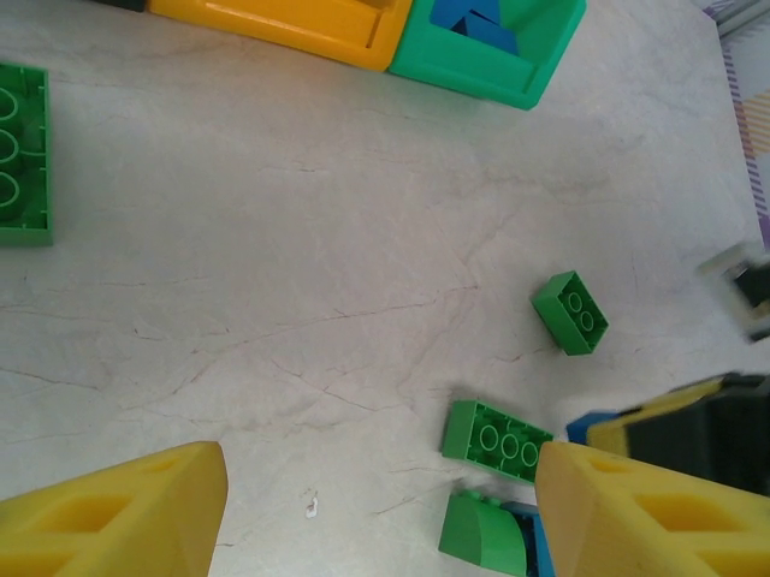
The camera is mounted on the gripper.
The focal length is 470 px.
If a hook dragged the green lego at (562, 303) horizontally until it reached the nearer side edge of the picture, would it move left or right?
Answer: Right.
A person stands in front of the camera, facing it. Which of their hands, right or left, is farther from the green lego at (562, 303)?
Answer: Right.
